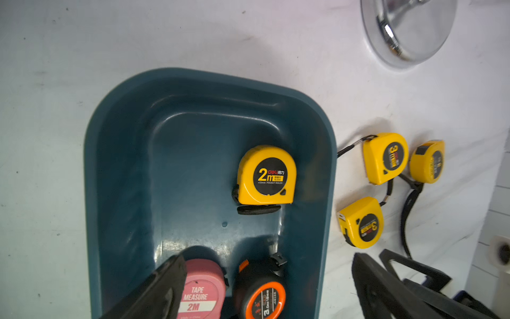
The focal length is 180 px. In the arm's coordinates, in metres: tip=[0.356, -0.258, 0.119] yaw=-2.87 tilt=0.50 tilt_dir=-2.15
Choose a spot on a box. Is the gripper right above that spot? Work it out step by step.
Box: at (124, 171)
Spot straight below the gripper: (226, 198)
Error right in the picture ≈ -0.074 m
Error up in the picture ≈ 0.039 m
Picture right, in the arm's axes = (cos(yaw), sin(yaw)) = (cos(-2.87), sin(-2.87)) = (-0.963, -0.268)
Picture up, in the arm's axes = (-sin(yaw), cos(yaw)) = (0.268, -0.963)
Move = error right × picture right + error up × picture up = -0.074 × (-0.963, -0.268) + 0.039 × (0.268, -0.963) = (0.082, -0.018) m
Target = tip + move = (0.356, -0.258) + (0.082, -0.018) = (0.438, -0.276) m
Distance to move = √(0.082² + (-0.018)²) = 0.084 m
Lined up (within 0.02 m)? 0.084 ≥ 0.02, so no
